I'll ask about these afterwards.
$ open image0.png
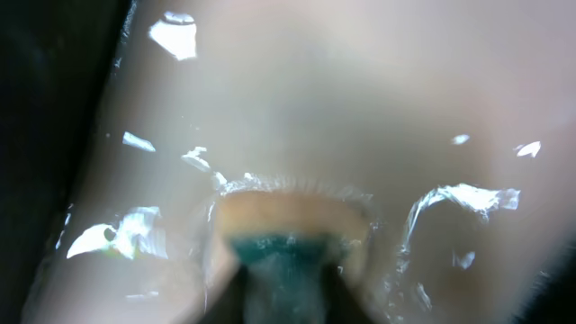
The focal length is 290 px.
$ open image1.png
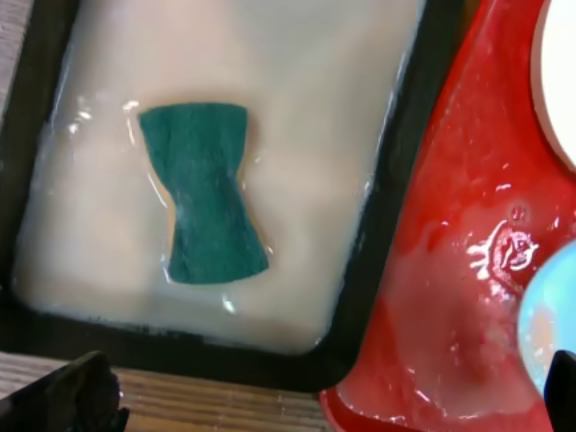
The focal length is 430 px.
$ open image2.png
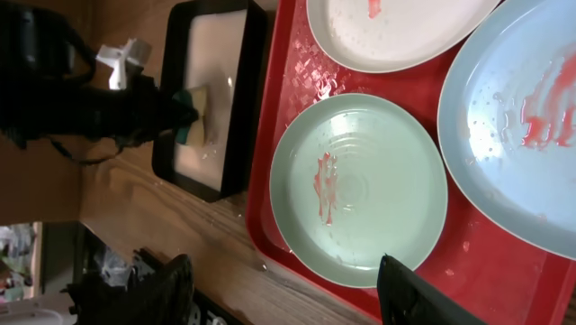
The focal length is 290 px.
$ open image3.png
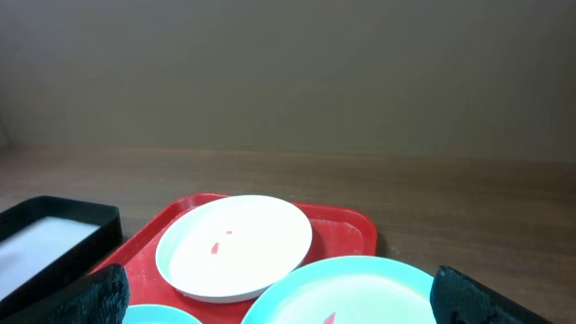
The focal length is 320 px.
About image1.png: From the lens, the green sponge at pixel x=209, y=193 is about 24.2 cm away.
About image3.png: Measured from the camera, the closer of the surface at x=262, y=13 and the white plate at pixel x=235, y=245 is the white plate at pixel x=235, y=245.
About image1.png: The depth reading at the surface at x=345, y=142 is 25.6 cm.
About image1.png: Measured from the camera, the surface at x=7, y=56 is 21.9 cm away.
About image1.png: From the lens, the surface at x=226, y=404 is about 26.4 cm away.
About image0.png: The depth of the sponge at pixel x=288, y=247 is 9.7 cm.
